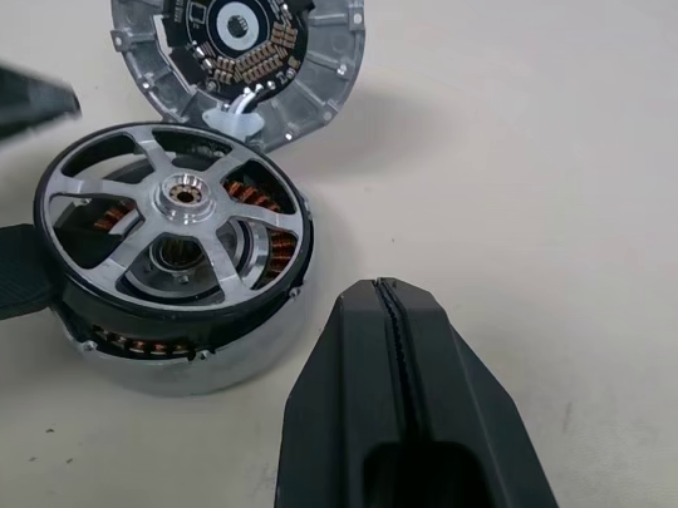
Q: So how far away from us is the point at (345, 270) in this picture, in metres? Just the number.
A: 0.197
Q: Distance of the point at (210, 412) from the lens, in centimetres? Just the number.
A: 16.1
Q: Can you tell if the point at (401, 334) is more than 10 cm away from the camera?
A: Nope
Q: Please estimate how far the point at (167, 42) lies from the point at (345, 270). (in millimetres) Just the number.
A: 110
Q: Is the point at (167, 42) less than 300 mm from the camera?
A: Yep
